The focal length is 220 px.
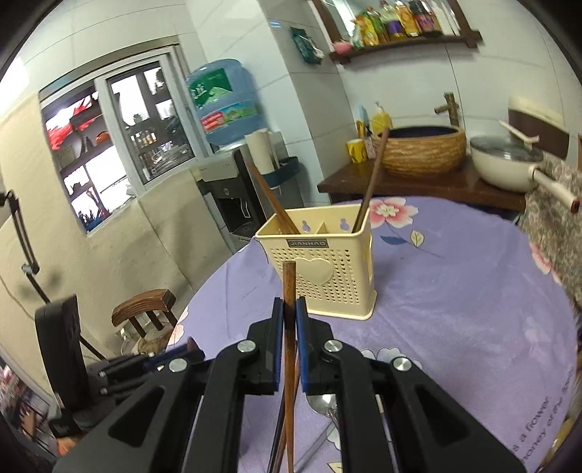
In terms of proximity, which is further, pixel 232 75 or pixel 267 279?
pixel 232 75

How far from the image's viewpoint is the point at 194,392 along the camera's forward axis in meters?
0.06

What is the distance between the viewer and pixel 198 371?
6.8cm

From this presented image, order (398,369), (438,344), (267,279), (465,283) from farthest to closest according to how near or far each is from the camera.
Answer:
(267,279), (465,283), (438,344), (398,369)

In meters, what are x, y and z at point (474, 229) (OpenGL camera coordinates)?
(0.386, 0.035, -0.351)

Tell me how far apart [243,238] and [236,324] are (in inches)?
29.61

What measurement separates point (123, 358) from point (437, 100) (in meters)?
1.26

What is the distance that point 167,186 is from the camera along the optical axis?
3.008ft

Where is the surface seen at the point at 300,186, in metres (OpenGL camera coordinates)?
(0.048, 0.291, -1.055)

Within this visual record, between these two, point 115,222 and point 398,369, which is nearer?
point 398,369

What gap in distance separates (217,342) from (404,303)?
31.9 cm

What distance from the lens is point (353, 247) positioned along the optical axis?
0.775ft

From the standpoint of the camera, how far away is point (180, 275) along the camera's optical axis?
1032 mm

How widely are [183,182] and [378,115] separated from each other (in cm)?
100.2

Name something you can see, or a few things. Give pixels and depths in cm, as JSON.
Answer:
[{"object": "brown wooden chopstick", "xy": [290, 291], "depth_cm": 12.5}, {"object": "metal spoon", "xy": [323, 404], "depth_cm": 21.8}]

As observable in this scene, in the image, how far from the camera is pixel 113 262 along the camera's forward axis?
0.77 meters

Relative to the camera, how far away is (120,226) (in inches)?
30.68

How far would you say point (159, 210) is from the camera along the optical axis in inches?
35.59
